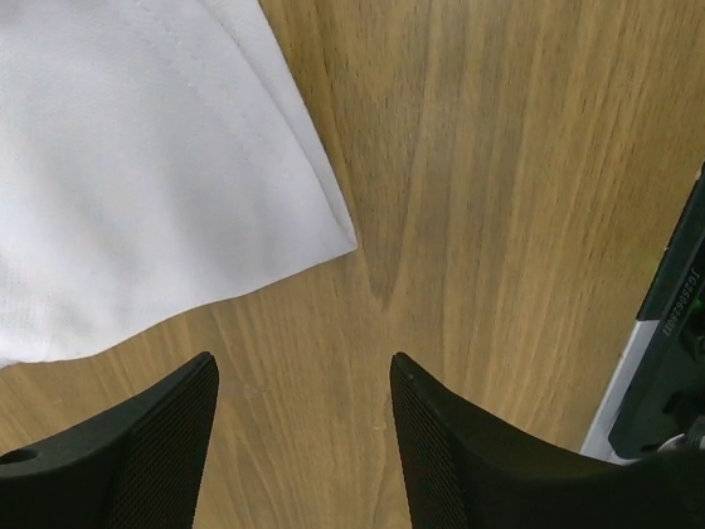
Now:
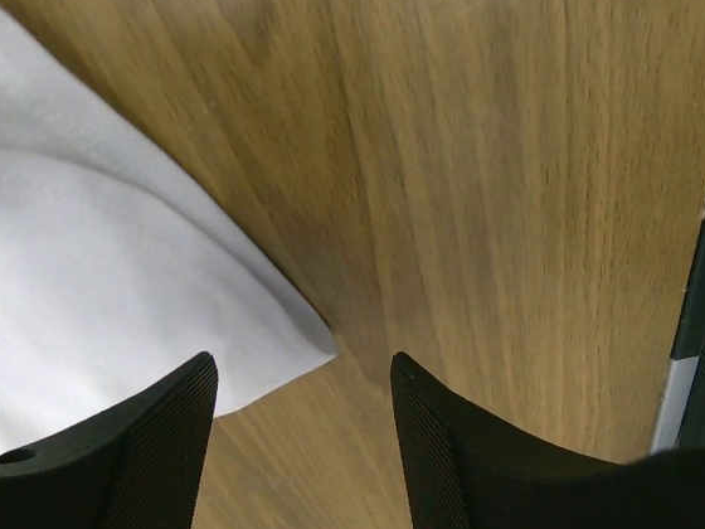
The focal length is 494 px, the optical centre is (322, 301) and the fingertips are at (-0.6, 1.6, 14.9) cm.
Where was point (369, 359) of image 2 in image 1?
[378, 266]
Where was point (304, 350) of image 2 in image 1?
[331, 237]
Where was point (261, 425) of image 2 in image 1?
[255, 321]
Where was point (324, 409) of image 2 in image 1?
[321, 315]
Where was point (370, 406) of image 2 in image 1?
[366, 318]
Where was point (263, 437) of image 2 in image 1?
[253, 337]
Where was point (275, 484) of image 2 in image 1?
[249, 394]
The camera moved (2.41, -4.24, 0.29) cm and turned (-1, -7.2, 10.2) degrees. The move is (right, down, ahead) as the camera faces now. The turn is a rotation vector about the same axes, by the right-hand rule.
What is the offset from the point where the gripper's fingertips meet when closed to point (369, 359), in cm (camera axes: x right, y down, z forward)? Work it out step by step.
Match in image 1: (378, 266)
Lens distortion: small
Without the rotation = (378, 266) rotated by (1, 7.2, -10.2) degrees = (434, 241)
Parallax in y = 241 - 359 = -118 px
Pixels from centre = 241 - 301 = -60 px
Depth = (focal length · move down - pixels from centre · move ahead) / parallax = (494 · (-4.24) - (-60) · 0.29) / (-118) = (-2094.56 - (-17.4)) / (-118) = -2077.16 / (-118) = 17.6 cm
Right of the camera = (x - centre x) · depth / focal length = (369 - 322) · 17.6 / 494 = 1.7 cm
Down from the camera = (y - centre y) · depth / focal length = (359 - 301) · 17.6 / 494 = 2.1 cm
From the fingertips = (right, down, depth) - fingertips = (1.7, 2.1, 17.6) - (-0.6, 1.6, 14.9) = (2.3, 0.5, 2.7) cm
Between the fingers? no
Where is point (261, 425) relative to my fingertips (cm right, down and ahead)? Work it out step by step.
Match in image 1: (255, 321)
Lens distortion: small
Without the rotation = (255, 321) rotated by (1, 7.2, -10.2) degrees = (321, 318)
Parallax in y = 318 - 425 = -107 px
Pixels from centre = 318 - 301 = 17 px
Depth = (focal length · move down - pixels from centre · move ahead) / parallax = (494 · (-4.24) - 17 · 0.29) / (-107) = (-2094.56 - 4.93) / (-107) = -2099.49 / (-107) = 19.6 cm
Right of the camera = (x - centre x) · depth / focal length = (261 - 322) · 19.6 / 494 = -2.4 cm
Down from the camera = (y - centre y) · depth / focal length = (425 - 301) · 19.6 / 494 = 4.9 cm
From the fingertips = (right, down, depth) - fingertips = (-2.4, 4.9, 19.6) - (-0.6, 1.6, 14.9) = (-1.8, 3.3, 4.7) cm
Between the fingers? no
